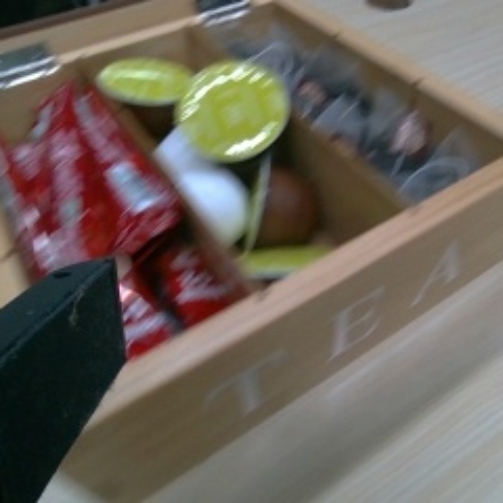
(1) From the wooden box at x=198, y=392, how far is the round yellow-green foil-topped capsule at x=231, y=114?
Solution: It comes to 13.4 cm.
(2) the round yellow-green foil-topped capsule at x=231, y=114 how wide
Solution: My estimate is 5.4 cm.
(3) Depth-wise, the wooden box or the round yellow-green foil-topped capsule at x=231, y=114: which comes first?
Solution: The nearer one is the wooden box.
